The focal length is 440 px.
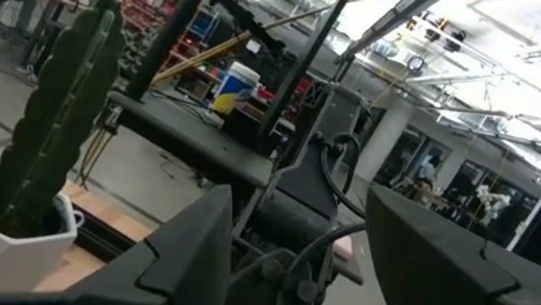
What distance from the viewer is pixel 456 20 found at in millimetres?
4148

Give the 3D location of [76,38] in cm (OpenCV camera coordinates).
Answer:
(-17.2, -10.1, 37.5)

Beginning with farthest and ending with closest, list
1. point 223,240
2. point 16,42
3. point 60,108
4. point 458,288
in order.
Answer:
1. point 16,42
2. point 60,108
3. point 223,240
4. point 458,288

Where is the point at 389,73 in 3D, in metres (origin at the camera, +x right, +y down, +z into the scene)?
(1.244, -0.832, 4.571)

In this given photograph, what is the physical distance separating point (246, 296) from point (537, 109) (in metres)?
4.624

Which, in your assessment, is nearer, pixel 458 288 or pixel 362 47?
pixel 458 288

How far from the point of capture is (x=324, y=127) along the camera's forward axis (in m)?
0.412

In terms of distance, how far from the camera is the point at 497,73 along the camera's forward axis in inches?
161.39

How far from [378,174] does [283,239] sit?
4563 mm

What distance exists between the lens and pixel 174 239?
75mm

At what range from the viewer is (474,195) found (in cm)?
449.9

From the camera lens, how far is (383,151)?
470.2 cm

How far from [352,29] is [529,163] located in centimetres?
221.8

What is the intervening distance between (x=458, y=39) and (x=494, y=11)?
1.742 ft

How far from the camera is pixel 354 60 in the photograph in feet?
15.050

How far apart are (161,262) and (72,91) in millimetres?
361

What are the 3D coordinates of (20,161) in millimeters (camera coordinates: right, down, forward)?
(-225, 8, 388)

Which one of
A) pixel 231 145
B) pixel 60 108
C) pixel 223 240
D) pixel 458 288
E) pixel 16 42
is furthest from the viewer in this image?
pixel 16 42

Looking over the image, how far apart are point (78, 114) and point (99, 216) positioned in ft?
1.372

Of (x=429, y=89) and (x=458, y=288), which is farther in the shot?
(x=429, y=89)

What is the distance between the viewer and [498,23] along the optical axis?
3810 millimetres

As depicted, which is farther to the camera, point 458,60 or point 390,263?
point 458,60

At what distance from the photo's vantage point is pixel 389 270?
0.302 ft
